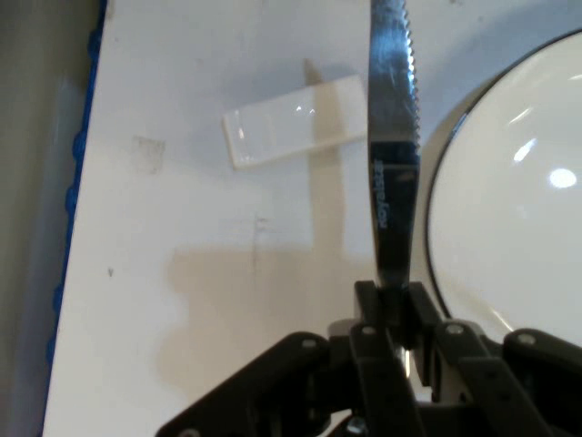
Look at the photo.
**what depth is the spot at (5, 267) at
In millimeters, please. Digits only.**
640

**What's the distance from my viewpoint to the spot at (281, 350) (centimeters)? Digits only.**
13.2

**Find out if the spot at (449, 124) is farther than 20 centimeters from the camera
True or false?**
True.

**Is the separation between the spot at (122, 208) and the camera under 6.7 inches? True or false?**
False.

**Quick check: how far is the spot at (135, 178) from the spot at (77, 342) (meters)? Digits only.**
0.099

